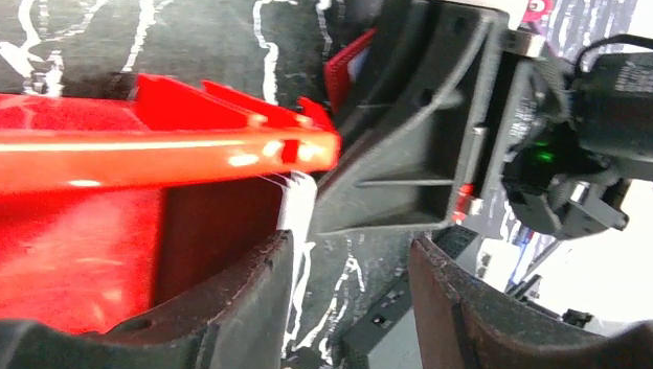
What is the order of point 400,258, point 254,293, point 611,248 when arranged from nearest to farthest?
point 254,293, point 400,258, point 611,248

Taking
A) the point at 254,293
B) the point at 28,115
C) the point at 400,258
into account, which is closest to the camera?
the point at 254,293

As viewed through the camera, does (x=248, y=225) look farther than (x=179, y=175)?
Yes

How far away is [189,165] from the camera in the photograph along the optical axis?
0.097m

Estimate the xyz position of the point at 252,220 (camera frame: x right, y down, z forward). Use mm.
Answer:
(-24, 12, 153)

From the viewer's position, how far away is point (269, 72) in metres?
0.207

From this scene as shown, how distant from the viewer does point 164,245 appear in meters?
0.184

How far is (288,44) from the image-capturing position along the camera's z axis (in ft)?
0.686

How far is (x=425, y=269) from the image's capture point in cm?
10.7

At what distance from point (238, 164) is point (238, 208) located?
0.177 feet

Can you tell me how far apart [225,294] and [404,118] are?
12.2cm

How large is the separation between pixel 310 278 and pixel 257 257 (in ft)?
0.547

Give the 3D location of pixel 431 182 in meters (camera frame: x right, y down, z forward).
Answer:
(0.048, -0.001, 0.205)

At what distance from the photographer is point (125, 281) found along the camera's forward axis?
180 mm

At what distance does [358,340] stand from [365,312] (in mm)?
25

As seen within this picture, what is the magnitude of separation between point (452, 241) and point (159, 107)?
0.998 ft

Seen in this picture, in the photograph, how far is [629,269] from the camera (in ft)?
2.661

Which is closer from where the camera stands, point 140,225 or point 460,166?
point 140,225

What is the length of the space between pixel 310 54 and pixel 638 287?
87.3 cm

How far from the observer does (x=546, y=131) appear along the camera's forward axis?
0.840 ft

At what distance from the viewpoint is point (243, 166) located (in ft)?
0.350

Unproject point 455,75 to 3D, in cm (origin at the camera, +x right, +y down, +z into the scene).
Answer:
(5.4, -4.5, 18.4)

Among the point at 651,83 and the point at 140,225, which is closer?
the point at 140,225
